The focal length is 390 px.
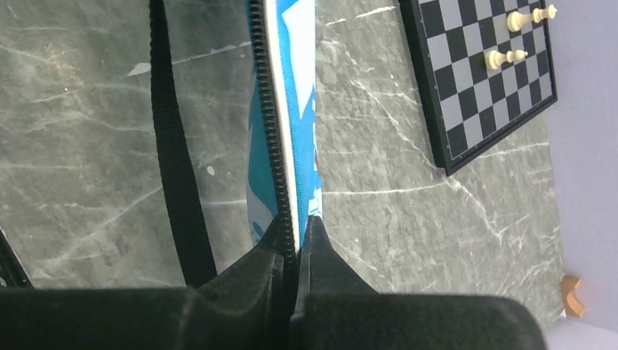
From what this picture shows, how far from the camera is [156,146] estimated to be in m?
0.279

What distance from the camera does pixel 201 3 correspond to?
29.4 cm

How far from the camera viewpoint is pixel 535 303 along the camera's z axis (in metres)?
0.649

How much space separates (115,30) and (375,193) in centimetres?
27.8

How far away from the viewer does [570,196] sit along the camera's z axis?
0.663 metres

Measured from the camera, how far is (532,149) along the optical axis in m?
0.616

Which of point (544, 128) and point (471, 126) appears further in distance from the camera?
point (544, 128)

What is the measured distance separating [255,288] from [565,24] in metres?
0.684

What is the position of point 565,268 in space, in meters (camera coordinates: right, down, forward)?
(0.483, 0.176, 0.717)

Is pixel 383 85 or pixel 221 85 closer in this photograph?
pixel 221 85

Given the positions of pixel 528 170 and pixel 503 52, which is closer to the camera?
pixel 503 52

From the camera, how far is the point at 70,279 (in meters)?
0.251

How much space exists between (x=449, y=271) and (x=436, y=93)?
0.754 feet

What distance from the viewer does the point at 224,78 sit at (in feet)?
1.008

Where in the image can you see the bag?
(294, 69)

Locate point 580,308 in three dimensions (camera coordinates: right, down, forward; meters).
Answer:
(0.513, 0.252, 0.717)

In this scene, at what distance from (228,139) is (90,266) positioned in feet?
0.435

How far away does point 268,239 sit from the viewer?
112 millimetres
